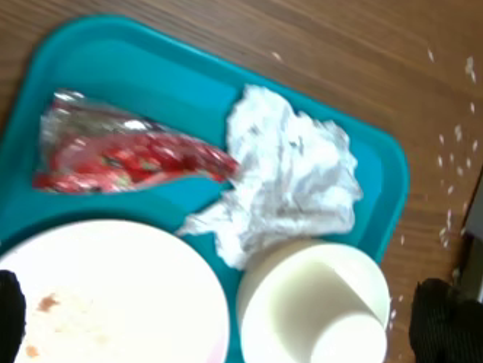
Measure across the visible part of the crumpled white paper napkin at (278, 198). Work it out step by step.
True size ≈ 11.4 cm
Endpoints: (251, 260), (313, 119)
Size in the image = sqrt((313 - 251)^2 + (260 - 119)^2) = 154 px
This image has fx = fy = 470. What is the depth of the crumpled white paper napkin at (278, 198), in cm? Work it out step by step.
Distance = focal length * true size / size in the image = 470 * 11.4 / 154 = 34.8 cm
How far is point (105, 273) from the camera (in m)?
0.33
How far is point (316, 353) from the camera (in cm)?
29.5
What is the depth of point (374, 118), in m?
0.39
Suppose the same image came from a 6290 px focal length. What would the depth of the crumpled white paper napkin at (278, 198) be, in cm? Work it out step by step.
Distance = focal length * true size / size in the image = 6290 * 11.4 / 154 = 465.6 cm
